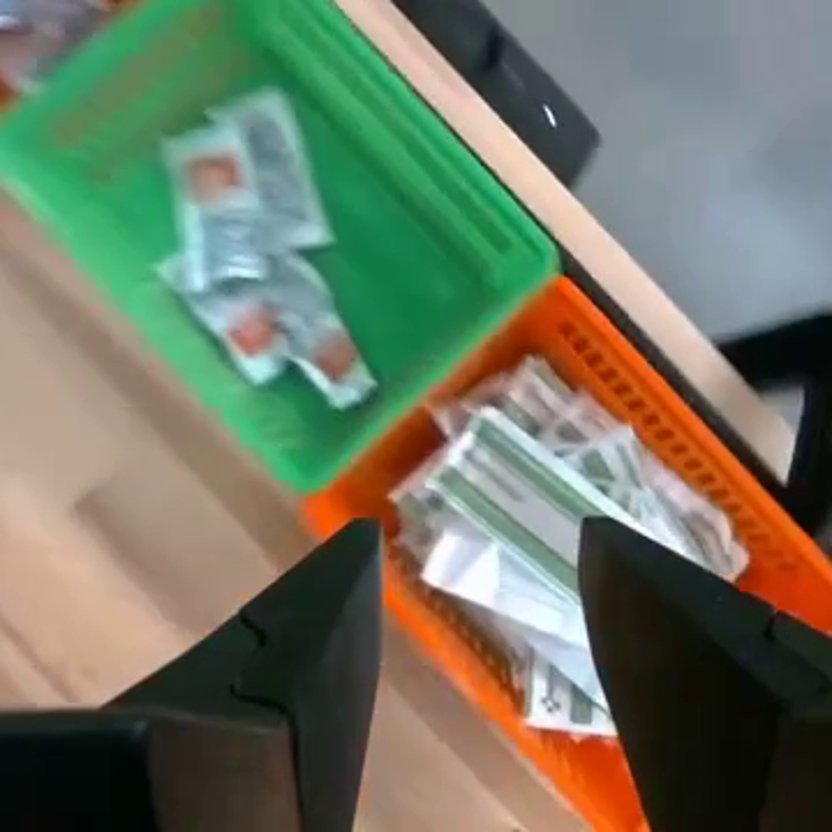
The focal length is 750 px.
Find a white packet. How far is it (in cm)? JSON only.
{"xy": [296, 220], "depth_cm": 28.1}
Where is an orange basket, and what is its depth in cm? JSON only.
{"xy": [558, 331], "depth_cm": 25.8}
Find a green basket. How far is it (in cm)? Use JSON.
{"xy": [440, 257], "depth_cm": 28.9}
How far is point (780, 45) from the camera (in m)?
1.21
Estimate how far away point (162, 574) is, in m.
0.28
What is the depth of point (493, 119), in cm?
29.9
